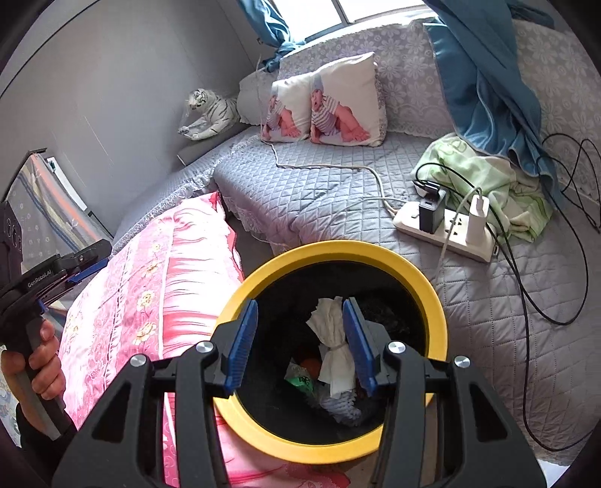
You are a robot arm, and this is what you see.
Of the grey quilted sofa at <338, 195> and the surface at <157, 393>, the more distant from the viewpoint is the grey quilted sofa at <338, 195>.
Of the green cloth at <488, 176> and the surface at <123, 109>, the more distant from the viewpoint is the surface at <123, 109>.
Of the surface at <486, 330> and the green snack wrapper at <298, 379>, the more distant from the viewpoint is the green snack wrapper at <298, 379>.
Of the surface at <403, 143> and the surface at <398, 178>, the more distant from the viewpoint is the surface at <403, 143>.
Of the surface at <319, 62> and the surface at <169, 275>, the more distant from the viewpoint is the surface at <319, 62>.
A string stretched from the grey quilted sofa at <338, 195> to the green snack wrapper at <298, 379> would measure 44 centimeters.
